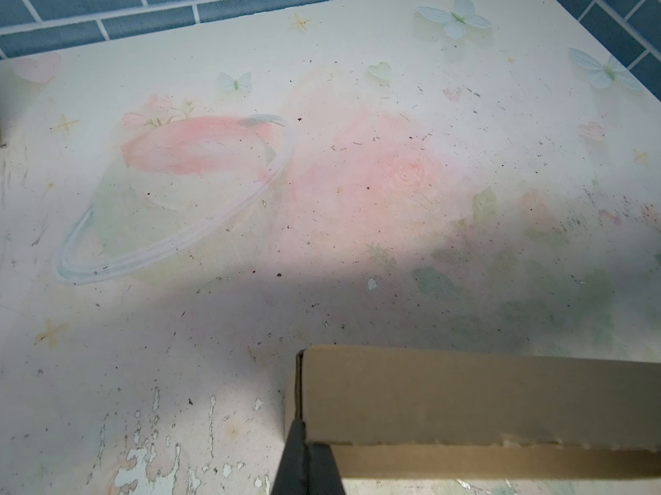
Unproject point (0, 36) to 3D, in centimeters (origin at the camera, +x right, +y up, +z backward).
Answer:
(-40.9, 24.6, -32.9)

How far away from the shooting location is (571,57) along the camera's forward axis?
0.50 meters

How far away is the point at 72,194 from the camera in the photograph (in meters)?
0.27

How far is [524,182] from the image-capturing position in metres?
0.37

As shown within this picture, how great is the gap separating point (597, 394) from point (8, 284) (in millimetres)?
413

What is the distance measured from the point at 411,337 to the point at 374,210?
0.432 feet

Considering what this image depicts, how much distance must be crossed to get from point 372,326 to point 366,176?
16.3 cm

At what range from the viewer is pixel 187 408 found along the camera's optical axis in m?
0.21

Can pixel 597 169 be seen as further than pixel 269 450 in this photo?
Yes

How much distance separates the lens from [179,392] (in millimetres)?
215

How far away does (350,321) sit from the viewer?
0.866 feet

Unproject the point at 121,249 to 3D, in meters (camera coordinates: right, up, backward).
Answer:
(-0.203, -0.002, -0.253)

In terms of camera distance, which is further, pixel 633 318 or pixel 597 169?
pixel 597 169

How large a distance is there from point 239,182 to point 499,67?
42.1cm

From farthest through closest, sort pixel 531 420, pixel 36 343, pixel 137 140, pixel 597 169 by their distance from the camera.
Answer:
pixel 597 169, pixel 137 140, pixel 36 343, pixel 531 420

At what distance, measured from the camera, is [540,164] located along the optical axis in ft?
1.29

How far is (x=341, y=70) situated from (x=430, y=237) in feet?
0.82

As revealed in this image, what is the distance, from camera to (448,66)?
17.45 inches

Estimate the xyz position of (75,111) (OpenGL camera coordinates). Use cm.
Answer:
(-29.4, 14.7, -30.6)

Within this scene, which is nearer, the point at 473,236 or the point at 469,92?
the point at 473,236

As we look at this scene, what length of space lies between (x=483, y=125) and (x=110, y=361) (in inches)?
19.44

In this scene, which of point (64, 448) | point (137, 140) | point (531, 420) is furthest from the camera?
point (137, 140)

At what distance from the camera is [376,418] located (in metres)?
0.09
